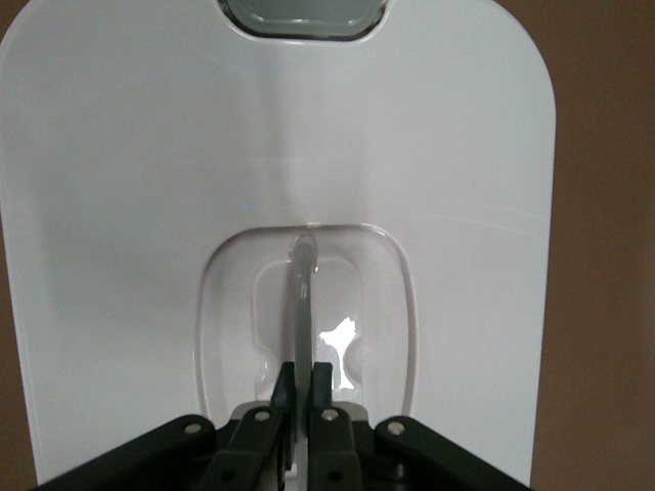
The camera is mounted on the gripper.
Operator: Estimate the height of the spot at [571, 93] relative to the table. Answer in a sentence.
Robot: It's 0.0 centimetres up.
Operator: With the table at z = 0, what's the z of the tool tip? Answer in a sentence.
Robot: I'd estimate 16.4 centimetres.
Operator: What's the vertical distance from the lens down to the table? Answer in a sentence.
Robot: It's 31.9 centimetres up.
